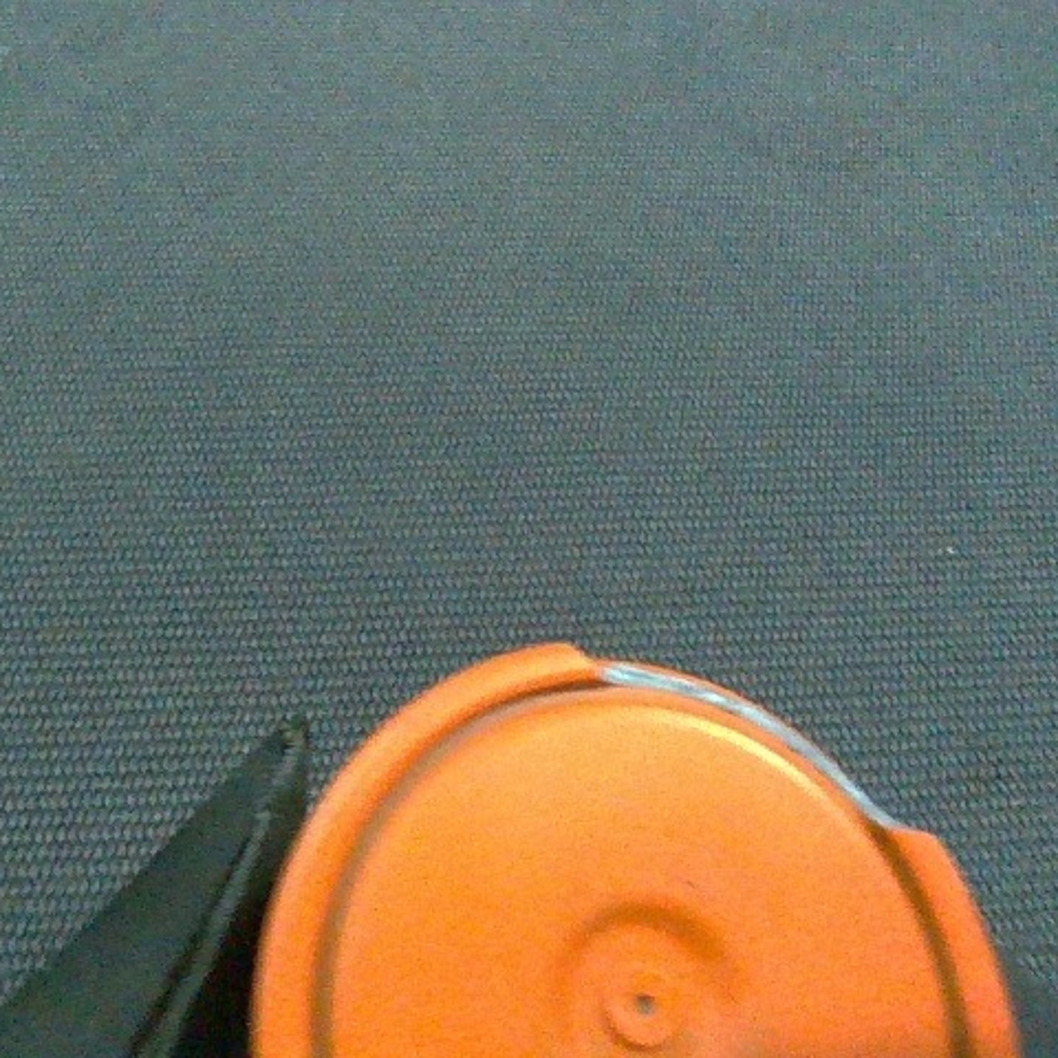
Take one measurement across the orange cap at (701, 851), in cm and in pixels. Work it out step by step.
Physical size ~ 5.0 cm
Endpoints: (294, 851), (944, 851)
Size in the image = 944 - 294 = 650 px
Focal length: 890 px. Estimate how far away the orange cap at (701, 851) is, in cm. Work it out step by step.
Distance = focal length * physical size / size in the image = 890 * 5.0 / 650 = 6.8 cm
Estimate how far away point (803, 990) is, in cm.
6.2
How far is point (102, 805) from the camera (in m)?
0.13
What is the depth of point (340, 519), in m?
0.16
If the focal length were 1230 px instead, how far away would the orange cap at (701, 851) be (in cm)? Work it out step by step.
Distance = focal length * physical size / size in the image = 1230 * 5.0 / 650 = 9.5 cm
